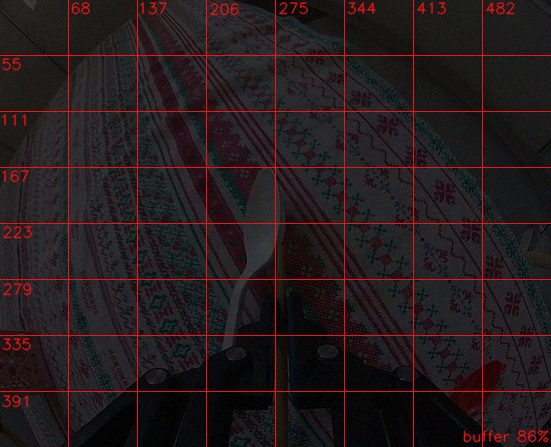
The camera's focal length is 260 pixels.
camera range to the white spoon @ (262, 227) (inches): 5.1
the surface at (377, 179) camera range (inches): 5.7
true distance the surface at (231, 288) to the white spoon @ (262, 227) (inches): 1.8
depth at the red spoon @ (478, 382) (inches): 3.7
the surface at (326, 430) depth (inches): 4.4
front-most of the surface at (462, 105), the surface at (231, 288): surface at (231, 288)
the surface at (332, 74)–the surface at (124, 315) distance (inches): 9.5
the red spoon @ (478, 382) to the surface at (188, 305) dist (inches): 7.4
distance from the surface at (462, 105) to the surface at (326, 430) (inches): 27.9
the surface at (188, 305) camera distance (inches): 5.9
